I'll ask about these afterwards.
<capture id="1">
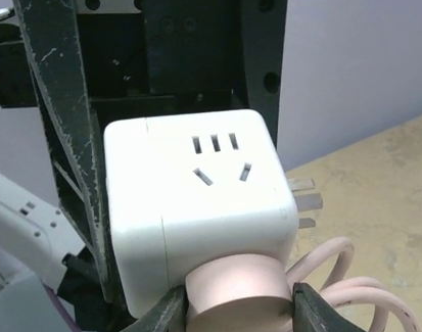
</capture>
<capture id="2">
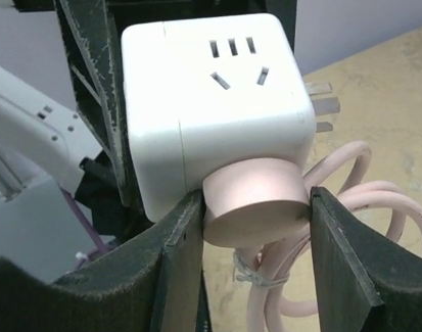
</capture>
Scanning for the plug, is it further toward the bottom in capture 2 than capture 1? no
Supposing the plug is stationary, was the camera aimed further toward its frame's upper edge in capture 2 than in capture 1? no
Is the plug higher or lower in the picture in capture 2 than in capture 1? higher
